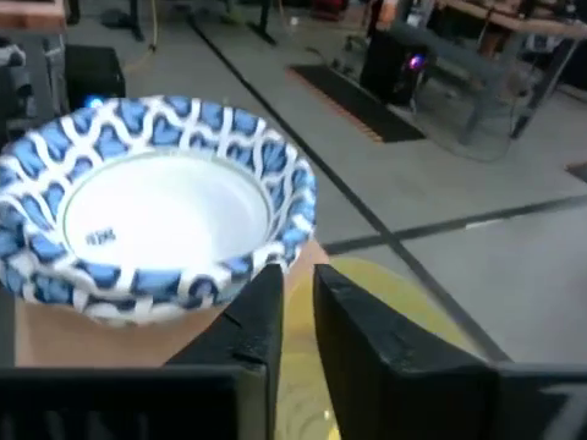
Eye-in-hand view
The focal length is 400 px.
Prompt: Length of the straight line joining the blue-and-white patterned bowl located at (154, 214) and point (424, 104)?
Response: I get 11 ft.

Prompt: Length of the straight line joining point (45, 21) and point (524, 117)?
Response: I get 11 ft.

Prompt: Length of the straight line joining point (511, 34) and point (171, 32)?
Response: I get 10 ft.

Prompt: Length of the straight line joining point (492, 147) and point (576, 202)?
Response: I get 2 ft.

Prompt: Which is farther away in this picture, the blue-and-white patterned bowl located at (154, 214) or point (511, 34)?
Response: Point (511, 34) is further away.

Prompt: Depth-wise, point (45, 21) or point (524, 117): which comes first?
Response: The nearer one is point (45, 21).

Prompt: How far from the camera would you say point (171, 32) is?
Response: About 13 ft.

